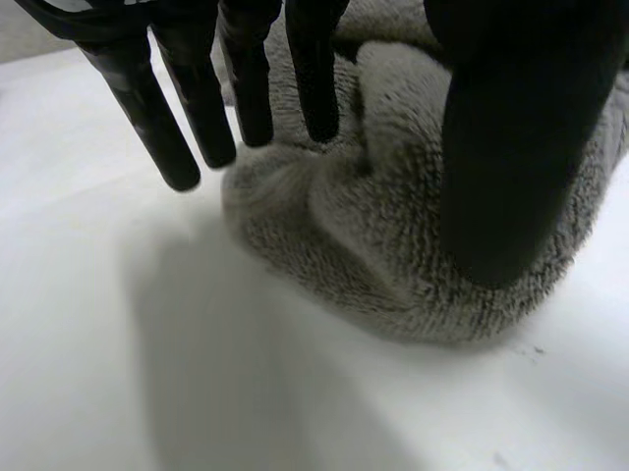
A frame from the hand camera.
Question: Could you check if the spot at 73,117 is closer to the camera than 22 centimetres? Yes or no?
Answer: No.

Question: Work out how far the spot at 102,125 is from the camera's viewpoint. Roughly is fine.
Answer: 32 centimetres.

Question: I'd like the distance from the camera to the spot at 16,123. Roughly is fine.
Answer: 34 centimetres.

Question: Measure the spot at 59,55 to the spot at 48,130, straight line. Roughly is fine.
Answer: 37 centimetres.

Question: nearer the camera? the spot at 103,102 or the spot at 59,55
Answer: The spot at 103,102.

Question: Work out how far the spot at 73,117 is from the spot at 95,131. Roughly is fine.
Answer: 5 centimetres.

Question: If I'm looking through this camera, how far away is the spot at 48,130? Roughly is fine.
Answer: 32 centimetres.

